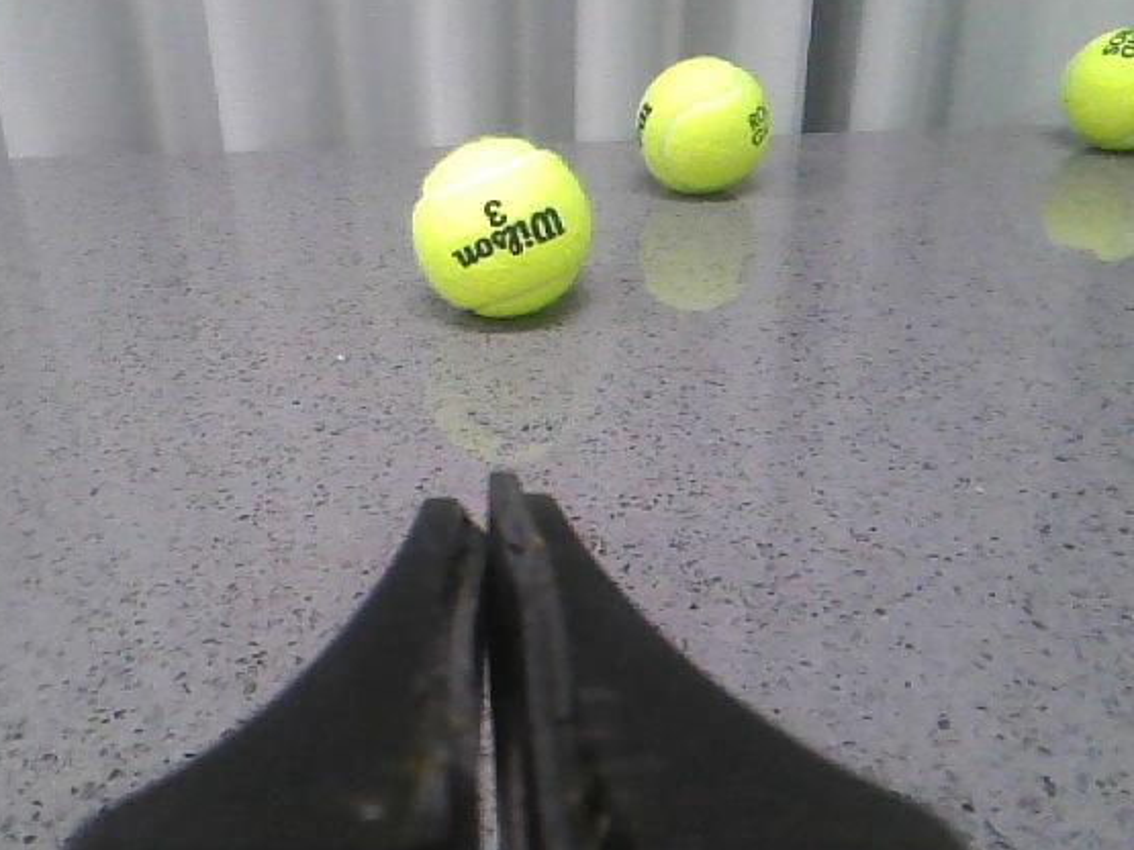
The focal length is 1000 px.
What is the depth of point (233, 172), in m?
0.614
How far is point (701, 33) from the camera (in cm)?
64.2
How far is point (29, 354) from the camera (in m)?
0.379
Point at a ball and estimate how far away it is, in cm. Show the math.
Pixel: (501, 215)
Endpoints: (502, 137), (502, 317)
Apparent size = 317 - 137 = 180 px
True size ~ 6.6 cm
Distance = focal length * true size / apparent size = 1000 * 6.6 / 180 = 36.7 cm
